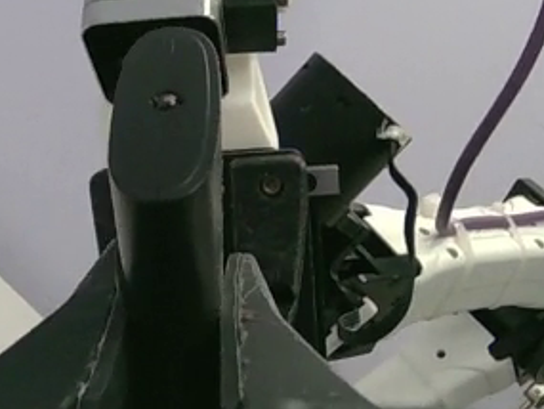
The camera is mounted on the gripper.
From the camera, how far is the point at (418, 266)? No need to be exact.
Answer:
40 cm or so.
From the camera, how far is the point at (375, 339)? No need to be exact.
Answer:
37 cm or so.
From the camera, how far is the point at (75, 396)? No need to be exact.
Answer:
8 cm or so.
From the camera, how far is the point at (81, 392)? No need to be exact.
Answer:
8 cm or so.
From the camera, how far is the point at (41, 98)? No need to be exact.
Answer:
83 cm or so.
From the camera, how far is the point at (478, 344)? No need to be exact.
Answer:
54 cm or so.
